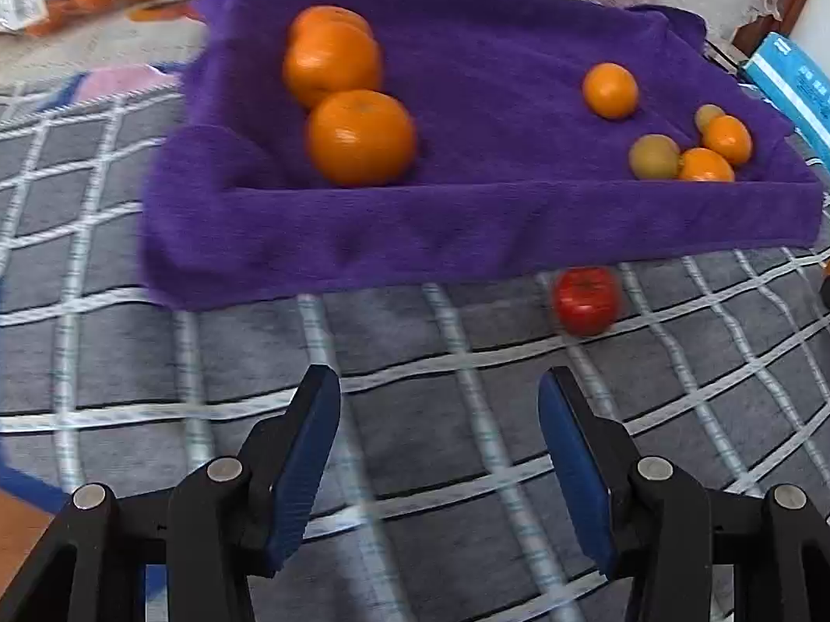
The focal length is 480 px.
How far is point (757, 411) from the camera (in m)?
0.155
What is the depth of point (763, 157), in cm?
26.1
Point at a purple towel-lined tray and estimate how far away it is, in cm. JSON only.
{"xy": [501, 159], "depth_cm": 21.5}
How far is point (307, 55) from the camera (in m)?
0.180
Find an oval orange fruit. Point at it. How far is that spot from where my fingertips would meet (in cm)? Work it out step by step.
Where the fingertips would meet: pixel (439, 380), depth: about 13.1 cm
Oval orange fruit: pixel (359, 137), depth: about 16.3 cm
Ahead = object depth - fingertip depth = 16.3 - 13.1 = 3.2 cm
Right of the fingertips: about -2.8 cm
Down from the fingertips: about -7.6 cm
Distance = sqrt(ahead^2 + right^2 + down^2) = sqrt(3.2^2 + (-2.8)^2 + (-7.6)^2) = 8.7 cm
